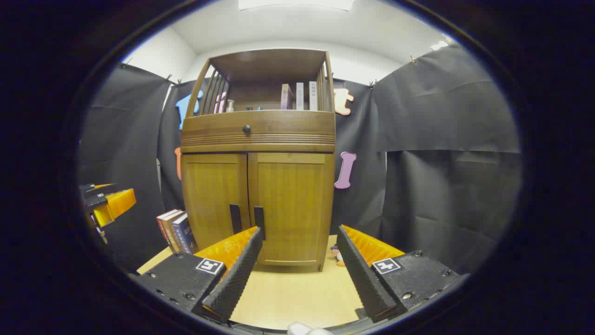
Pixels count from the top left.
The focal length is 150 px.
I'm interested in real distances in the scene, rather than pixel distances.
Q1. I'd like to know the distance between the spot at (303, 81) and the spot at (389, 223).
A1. The distance is about 51.1 in.

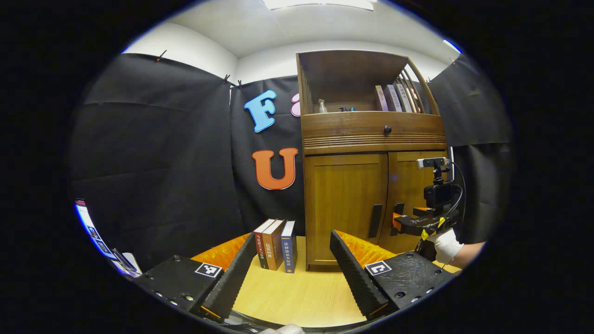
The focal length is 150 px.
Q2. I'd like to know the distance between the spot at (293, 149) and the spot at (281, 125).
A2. The distance is about 8.6 in.

